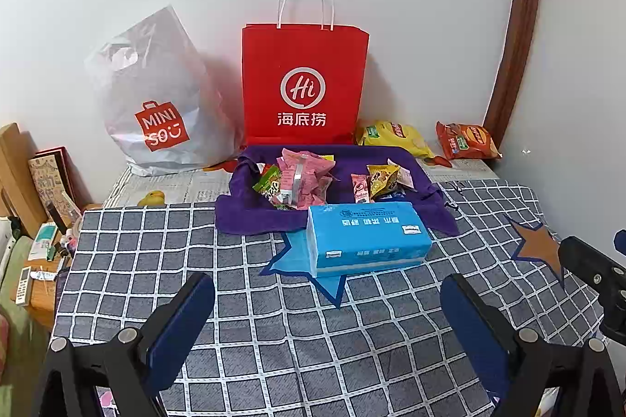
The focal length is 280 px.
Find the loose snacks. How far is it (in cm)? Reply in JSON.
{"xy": [305, 180], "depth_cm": 39.8}
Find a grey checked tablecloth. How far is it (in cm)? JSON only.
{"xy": [287, 373], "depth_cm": 25.2}
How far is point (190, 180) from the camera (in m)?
0.501
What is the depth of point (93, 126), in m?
0.529
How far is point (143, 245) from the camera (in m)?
0.362
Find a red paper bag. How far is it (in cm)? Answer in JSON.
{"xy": [305, 84], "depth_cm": 50.3}
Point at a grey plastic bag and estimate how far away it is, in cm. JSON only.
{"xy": [158, 107], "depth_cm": 41.9}
